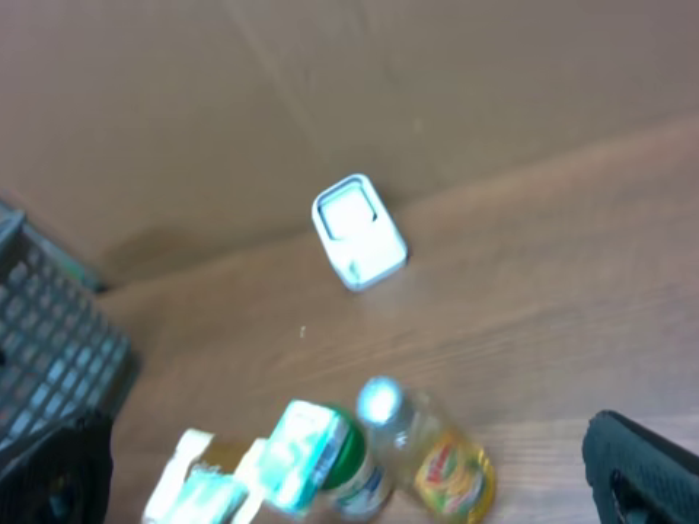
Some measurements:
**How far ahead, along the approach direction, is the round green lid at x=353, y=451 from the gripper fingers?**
About 0.205 meters, forward only.

